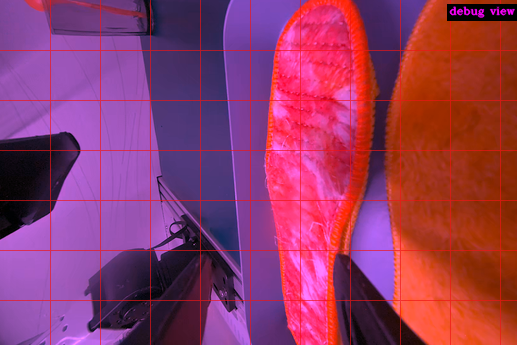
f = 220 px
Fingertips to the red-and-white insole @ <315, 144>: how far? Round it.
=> 6 cm away.
